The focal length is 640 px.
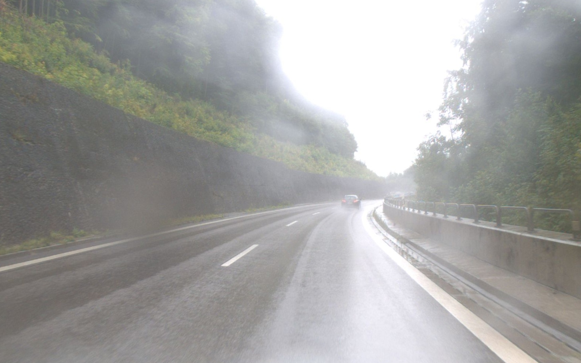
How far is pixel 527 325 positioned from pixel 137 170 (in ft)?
75.1

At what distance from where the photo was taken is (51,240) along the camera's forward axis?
16.7m

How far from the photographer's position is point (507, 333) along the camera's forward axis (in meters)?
7.02

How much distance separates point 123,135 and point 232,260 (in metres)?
14.7

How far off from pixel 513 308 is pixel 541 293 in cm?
52

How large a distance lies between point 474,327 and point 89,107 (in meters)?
21.0

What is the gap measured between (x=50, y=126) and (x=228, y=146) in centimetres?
3498

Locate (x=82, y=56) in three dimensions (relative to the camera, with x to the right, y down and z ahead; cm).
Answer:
(-1567, -900, 4937)

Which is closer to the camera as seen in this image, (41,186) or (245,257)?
(245,257)

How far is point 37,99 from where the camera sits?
20.4 m

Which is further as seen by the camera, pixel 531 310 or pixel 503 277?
pixel 503 277

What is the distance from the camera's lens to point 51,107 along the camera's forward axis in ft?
70.8

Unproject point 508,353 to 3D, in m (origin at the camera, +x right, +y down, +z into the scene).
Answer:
(2.14, 1.62, 6.14)

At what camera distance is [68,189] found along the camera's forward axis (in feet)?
67.3

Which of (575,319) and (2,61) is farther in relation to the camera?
(2,61)

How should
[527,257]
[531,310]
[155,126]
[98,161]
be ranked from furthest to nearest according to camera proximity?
1. [155,126]
2. [98,161]
3. [527,257]
4. [531,310]

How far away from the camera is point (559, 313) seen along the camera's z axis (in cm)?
738

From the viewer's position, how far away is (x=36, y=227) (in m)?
17.5

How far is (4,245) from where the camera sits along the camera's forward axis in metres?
14.1

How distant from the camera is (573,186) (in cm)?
1819

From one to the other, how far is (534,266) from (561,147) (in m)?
10.7

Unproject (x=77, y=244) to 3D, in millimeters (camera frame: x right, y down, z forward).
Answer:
(-5808, 1649, 17797)

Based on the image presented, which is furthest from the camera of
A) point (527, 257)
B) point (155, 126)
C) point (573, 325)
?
point (155, 126)
